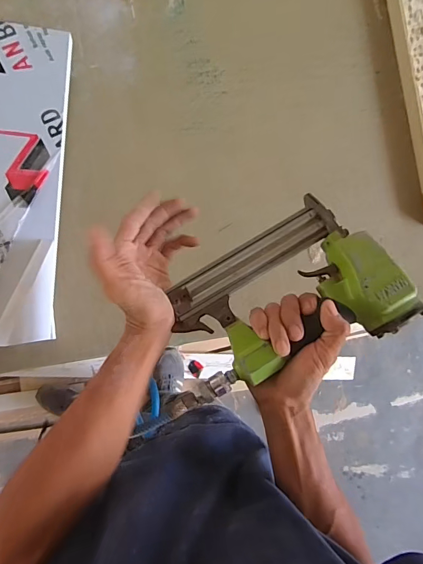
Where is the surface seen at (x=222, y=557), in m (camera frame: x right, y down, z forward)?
(0.009, 0.220, 0.288)

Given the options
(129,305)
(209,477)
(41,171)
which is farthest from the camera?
(41,171)

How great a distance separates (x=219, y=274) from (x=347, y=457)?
1.33 meters

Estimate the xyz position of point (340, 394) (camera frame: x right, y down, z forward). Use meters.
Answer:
(0.508, 0.443, 1.461)

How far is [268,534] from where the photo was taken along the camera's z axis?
31.1 cm

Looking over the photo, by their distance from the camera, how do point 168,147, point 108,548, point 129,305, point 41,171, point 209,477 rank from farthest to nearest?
point 168,147 → point 41,171 → point 209,477 → point 129,305 → point 108,548

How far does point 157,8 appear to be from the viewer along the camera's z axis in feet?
2.28

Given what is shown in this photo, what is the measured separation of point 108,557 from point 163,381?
0.96 m

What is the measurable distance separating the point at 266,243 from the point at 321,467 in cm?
24.9

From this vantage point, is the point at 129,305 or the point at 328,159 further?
the point at 328,159

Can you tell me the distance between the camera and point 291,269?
0.65m

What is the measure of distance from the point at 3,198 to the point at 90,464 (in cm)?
43.5

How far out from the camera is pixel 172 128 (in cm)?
68.7

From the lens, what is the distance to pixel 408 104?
738mm

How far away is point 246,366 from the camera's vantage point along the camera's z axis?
37.0 cm

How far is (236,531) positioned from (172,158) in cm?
58.2

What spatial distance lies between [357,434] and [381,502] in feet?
0.84

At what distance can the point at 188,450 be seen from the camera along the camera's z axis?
42.9 cm

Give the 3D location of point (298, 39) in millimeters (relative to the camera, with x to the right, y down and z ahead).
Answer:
(164, -455, 739)

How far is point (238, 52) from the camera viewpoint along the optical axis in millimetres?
713

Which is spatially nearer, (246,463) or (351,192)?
(246,463)

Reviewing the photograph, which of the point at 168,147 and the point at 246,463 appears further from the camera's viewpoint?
the point at 168,147

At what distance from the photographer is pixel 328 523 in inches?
14.76
